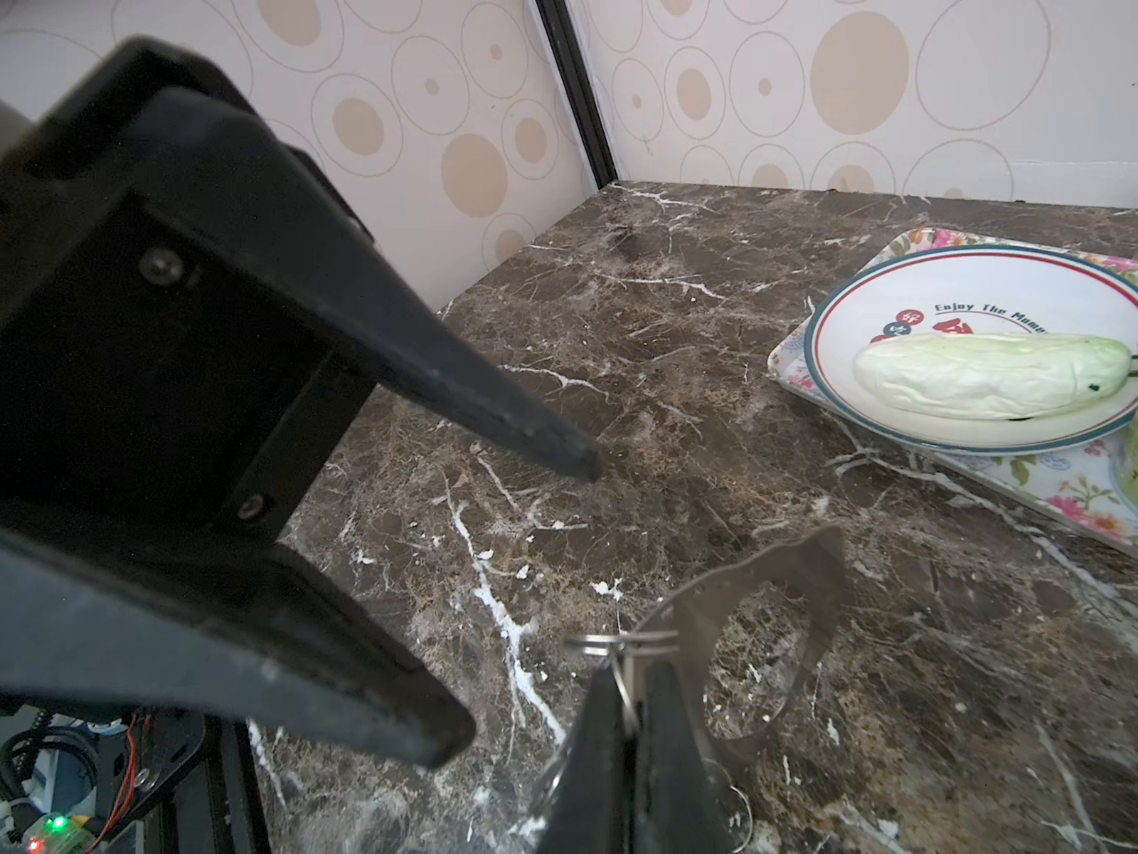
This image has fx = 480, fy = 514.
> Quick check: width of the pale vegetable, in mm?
Best guess: 45 millimeters.
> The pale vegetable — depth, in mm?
Close to 263 millimeters.
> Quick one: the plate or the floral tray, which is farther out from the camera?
The plate, it's more distant.
